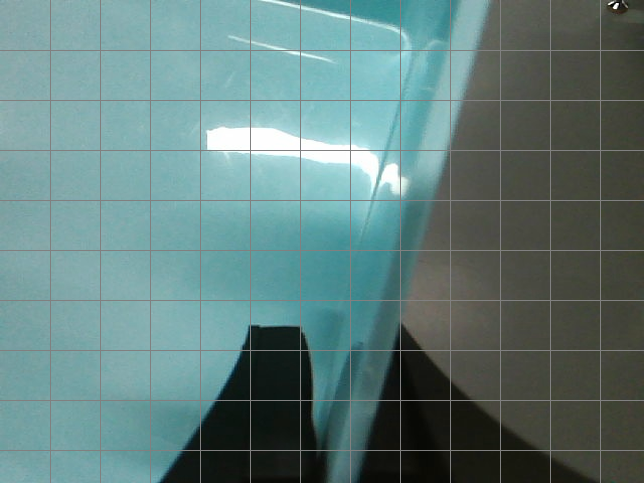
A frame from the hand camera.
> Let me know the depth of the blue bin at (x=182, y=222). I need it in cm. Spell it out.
seventeen centimetres
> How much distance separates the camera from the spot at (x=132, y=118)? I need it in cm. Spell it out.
seventeen centimetres
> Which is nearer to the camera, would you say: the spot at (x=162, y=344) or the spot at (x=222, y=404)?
the spot at (x=222, y=404)
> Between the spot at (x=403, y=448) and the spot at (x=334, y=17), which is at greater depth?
the spot at (x=334, y=17)
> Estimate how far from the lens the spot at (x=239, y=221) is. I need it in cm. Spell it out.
sixteen centimetres
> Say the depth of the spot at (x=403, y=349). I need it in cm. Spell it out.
nine centimetres
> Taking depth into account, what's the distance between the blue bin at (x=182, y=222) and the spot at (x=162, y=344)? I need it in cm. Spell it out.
four centimetres
